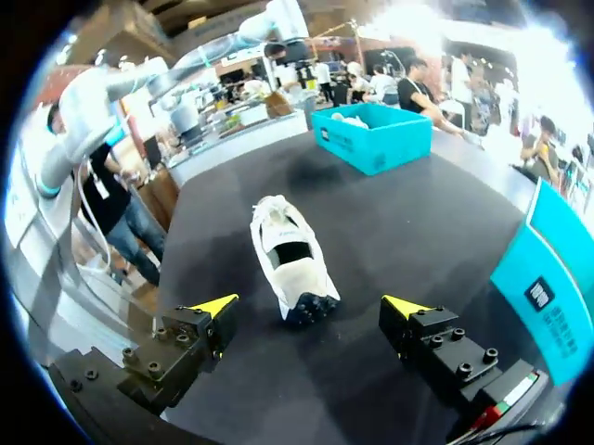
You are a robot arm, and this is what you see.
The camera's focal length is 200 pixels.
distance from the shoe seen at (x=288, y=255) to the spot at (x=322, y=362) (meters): 0.170
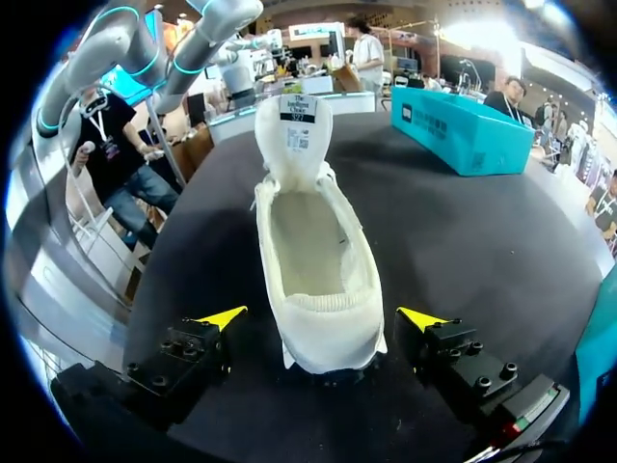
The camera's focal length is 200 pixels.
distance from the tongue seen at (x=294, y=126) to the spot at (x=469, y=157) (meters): 0.352
